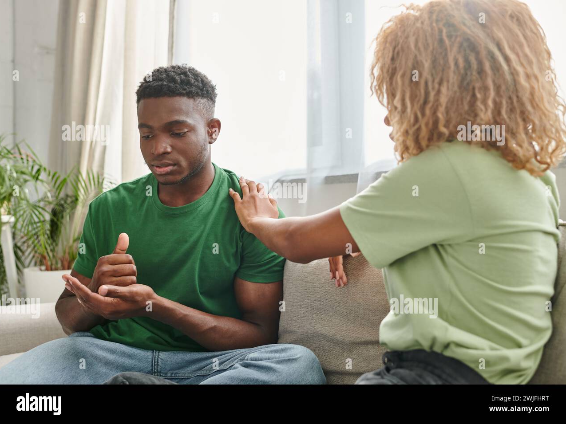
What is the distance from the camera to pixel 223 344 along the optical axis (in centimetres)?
135

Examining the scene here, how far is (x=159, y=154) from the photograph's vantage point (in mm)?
1362

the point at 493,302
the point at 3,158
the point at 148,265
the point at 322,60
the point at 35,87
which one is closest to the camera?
the point at 493,302

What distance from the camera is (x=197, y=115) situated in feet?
4.70

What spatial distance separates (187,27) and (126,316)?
1861mm

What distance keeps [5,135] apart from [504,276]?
3.64 metres

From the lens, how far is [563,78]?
4.74 feet

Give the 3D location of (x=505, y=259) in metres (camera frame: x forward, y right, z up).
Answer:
(0.89, 0.39, -0.08)

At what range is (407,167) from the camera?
3.02 feet

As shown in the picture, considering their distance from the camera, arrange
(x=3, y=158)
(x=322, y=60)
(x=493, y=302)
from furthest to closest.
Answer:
(x=3, y=158)
(x=322, y=60)
(x=493, y=302)

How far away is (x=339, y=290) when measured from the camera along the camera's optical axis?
1370 mm

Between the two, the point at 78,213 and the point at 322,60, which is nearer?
the point at 322,60

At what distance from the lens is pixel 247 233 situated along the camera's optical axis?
1435 mm

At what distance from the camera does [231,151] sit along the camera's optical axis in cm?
243

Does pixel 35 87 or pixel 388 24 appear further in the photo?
pixel 35 87

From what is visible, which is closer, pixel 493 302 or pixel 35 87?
pixel 493 302

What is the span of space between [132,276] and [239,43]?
60.9 inches

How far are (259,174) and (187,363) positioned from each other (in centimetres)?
113

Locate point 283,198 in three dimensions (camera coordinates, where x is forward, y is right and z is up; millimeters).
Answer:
(2213, 2, 57)

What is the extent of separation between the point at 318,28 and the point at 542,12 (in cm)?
82

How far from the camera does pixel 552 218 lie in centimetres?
99

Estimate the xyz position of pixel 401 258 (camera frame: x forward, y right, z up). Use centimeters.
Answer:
(97, 23, -9)

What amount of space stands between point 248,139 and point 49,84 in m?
2.15
